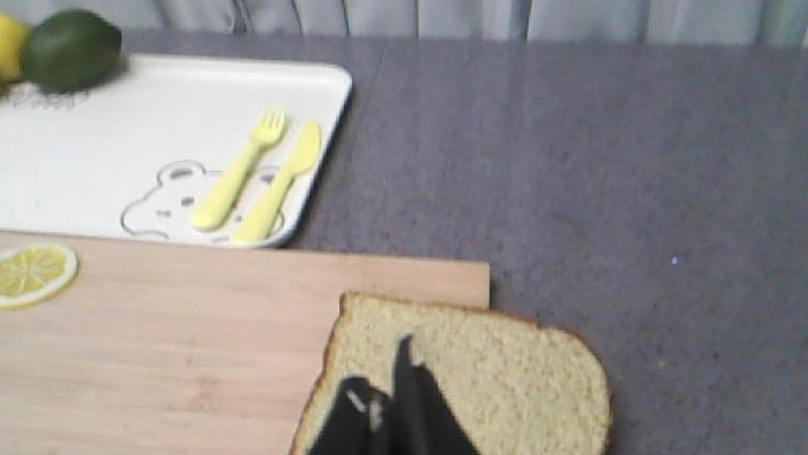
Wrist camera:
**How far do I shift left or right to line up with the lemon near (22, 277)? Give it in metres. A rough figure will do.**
Left 0.22 m

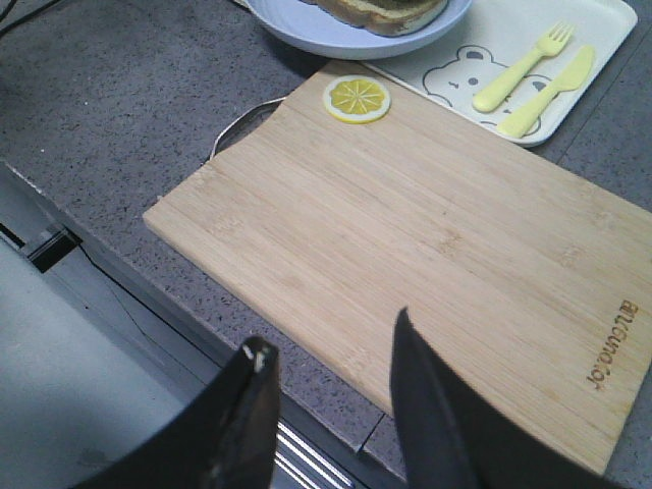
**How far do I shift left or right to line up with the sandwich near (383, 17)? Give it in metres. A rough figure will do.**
Right 0.05 m

